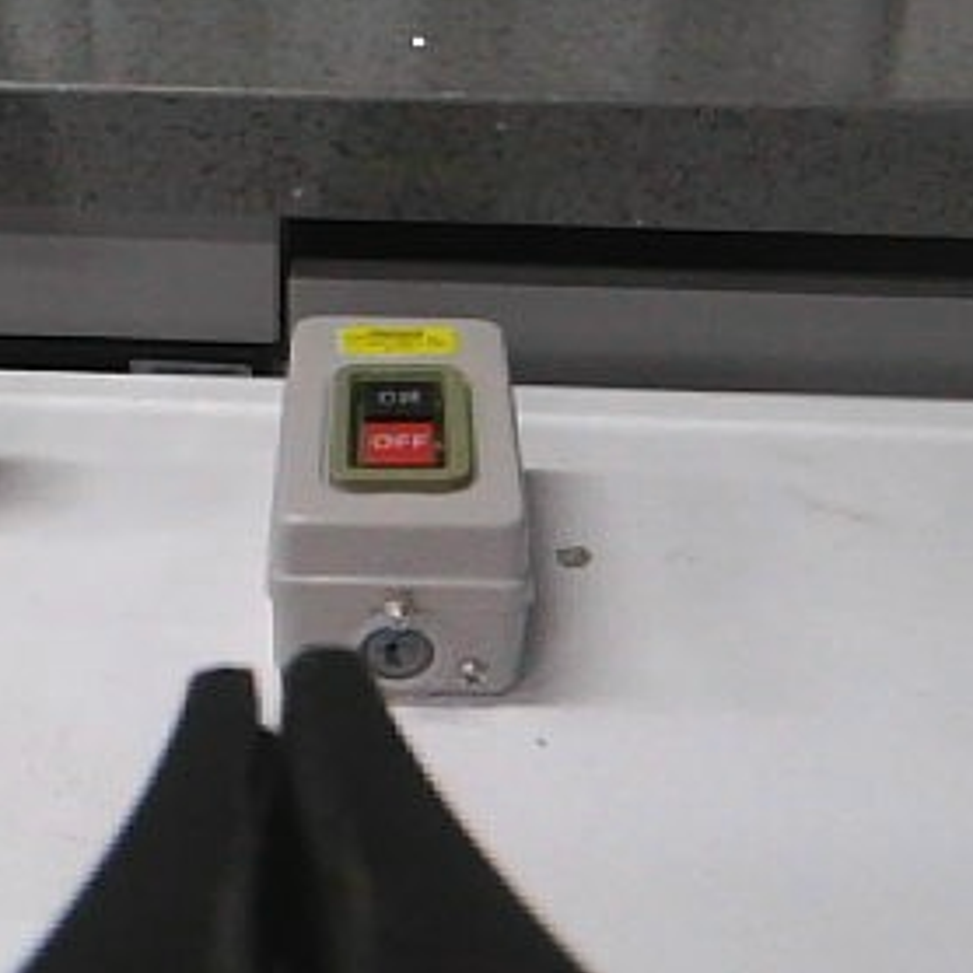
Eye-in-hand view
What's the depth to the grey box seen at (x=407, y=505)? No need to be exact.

38 cm.

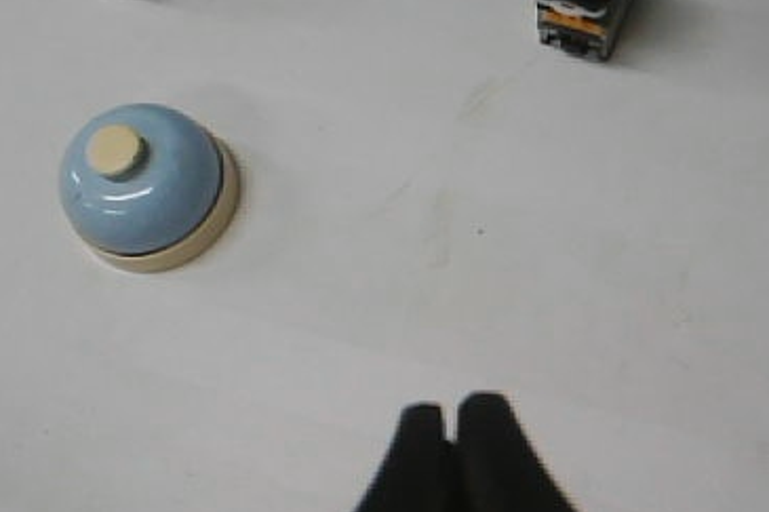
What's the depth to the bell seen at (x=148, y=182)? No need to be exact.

37 cm.

